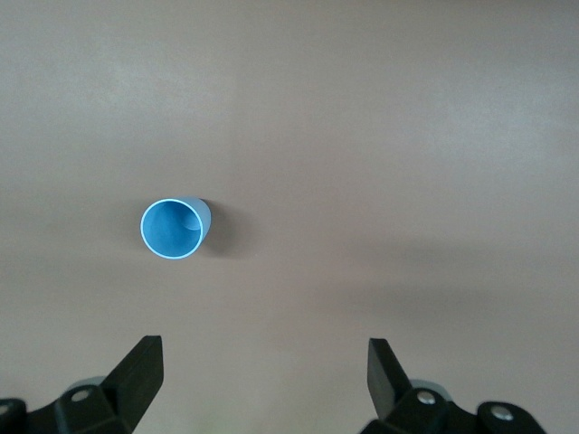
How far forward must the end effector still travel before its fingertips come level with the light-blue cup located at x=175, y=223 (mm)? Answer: 374 mm
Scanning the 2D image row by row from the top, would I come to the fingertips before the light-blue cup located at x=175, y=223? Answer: no
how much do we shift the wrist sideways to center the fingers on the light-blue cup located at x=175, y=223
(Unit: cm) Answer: 16.2 cm to the left
